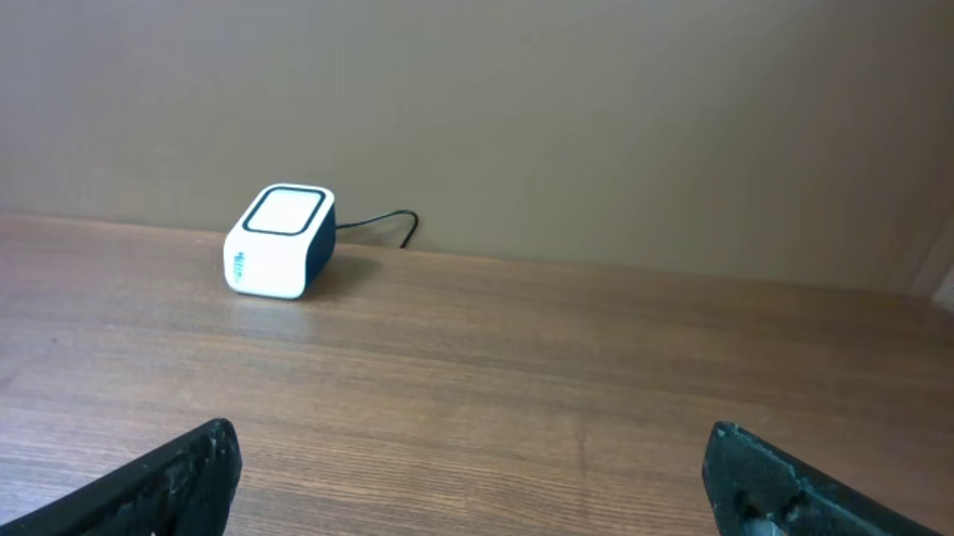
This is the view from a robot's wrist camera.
Operator: Give the along-axis distance from the fingertip plane to the scanner at x=279, y=241. I need it in mm. No need to be exact.
Robot: 385
Operator: With respect to the gripper, is the scanner at x=279, y=241 located on the left or on the right?
Robot: left
